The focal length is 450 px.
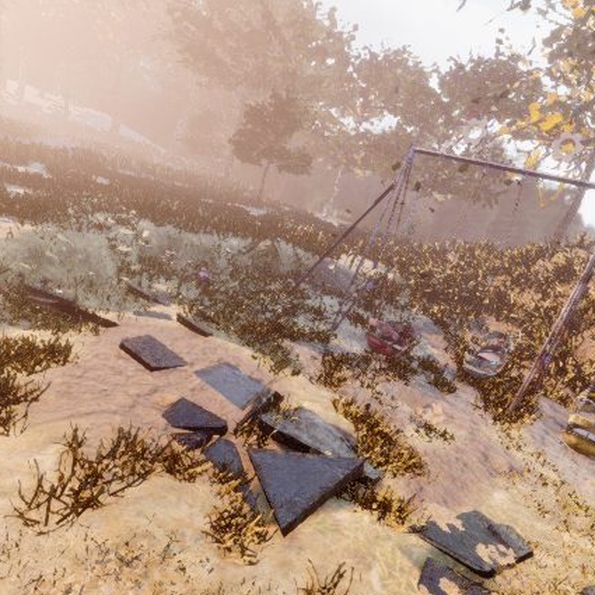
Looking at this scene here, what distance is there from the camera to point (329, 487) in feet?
20.5

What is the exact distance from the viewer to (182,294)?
48.3 feet

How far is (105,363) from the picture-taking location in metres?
9.02

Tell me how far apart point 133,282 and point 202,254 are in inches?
220

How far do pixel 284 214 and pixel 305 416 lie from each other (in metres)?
32.6

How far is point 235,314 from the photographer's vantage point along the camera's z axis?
14.2 metres

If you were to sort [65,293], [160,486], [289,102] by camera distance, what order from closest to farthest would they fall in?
[160,486]
[65,293]
[289,102]

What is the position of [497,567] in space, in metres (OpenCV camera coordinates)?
(2.87, 3.87, 5.92)

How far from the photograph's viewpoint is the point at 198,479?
6.30 m

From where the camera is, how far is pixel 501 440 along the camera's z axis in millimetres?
10303

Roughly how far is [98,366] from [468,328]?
17.2m

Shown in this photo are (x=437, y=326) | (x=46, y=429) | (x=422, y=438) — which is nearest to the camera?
(x=46, y=429)

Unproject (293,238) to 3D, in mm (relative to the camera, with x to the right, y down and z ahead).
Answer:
(-224, -3060, 25416)

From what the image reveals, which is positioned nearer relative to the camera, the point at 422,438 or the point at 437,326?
the point at 422,438

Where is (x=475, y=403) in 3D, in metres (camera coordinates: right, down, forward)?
(5.12, 3.11, 12.55)

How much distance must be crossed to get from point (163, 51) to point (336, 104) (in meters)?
28.8

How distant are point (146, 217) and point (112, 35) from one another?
201 feet

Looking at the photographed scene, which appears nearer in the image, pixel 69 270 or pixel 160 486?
pixel 160 486

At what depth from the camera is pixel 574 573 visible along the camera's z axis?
6378mm

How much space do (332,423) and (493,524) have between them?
3.45 m

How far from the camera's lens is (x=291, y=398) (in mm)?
9625

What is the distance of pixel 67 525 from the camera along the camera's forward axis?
4.64 m

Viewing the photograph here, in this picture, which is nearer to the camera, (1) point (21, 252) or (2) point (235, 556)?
(2) point (235, 556)
